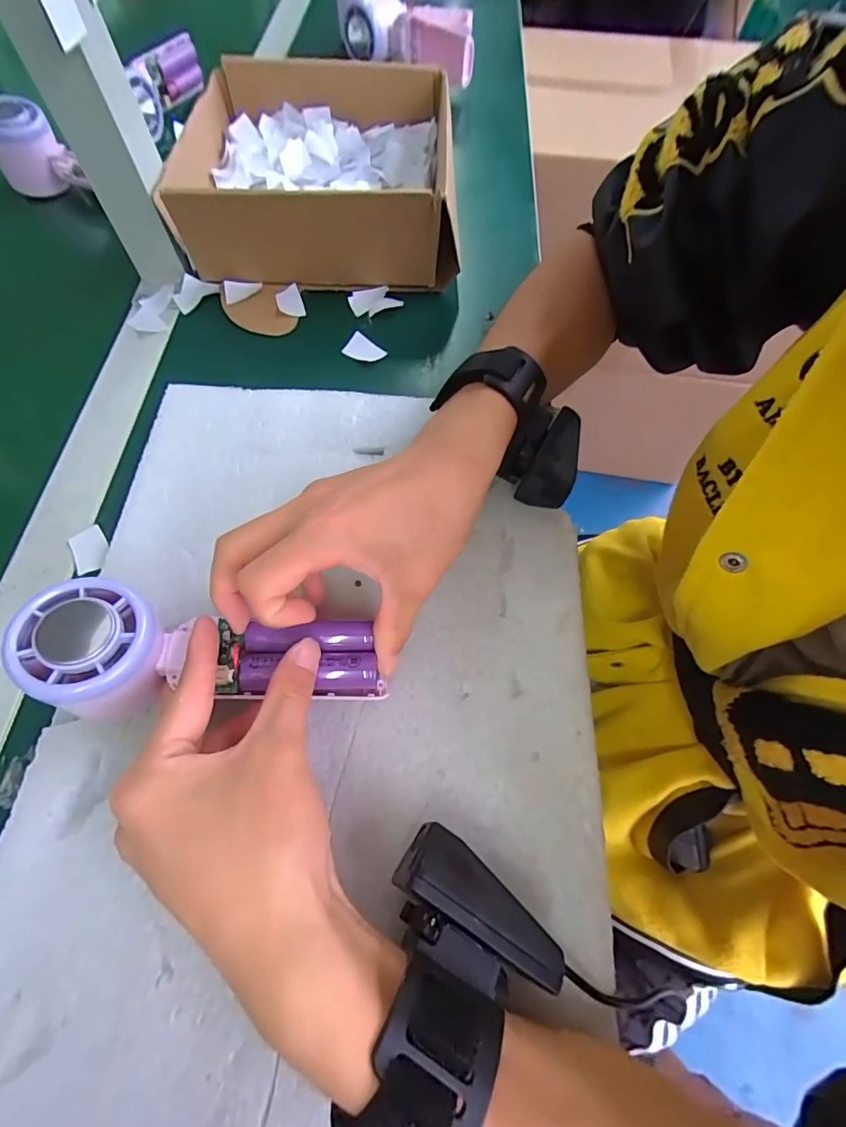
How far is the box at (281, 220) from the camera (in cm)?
41.5
